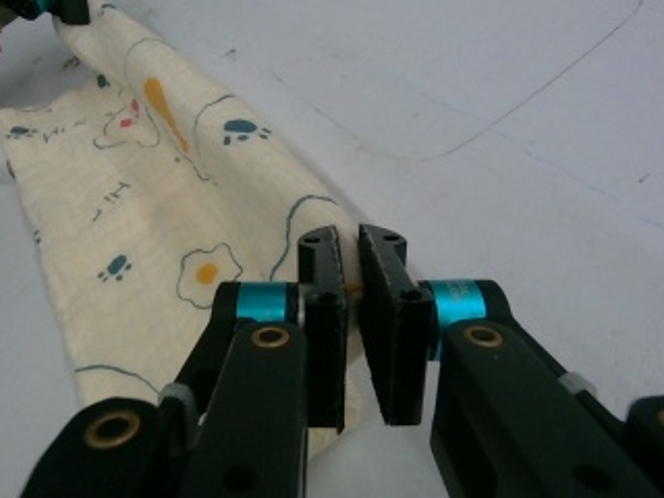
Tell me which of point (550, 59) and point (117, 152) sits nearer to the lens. point (550, 59)
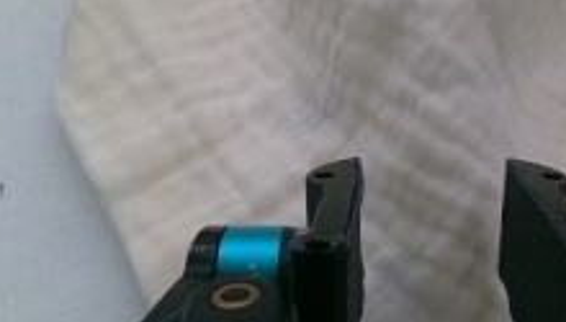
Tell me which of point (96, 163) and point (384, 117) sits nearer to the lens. point (384, 117)
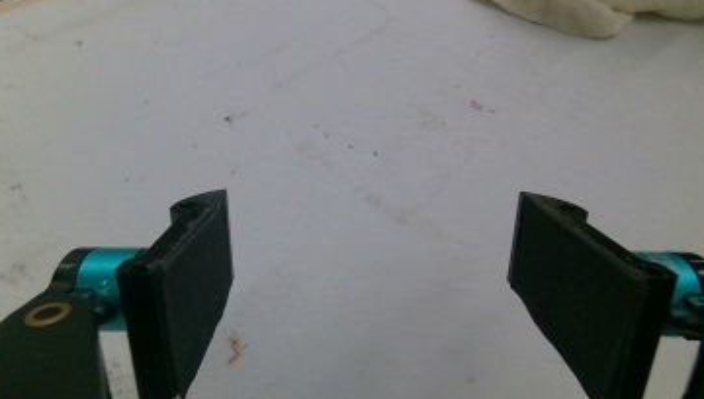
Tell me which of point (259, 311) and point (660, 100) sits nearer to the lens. point (259, 311)
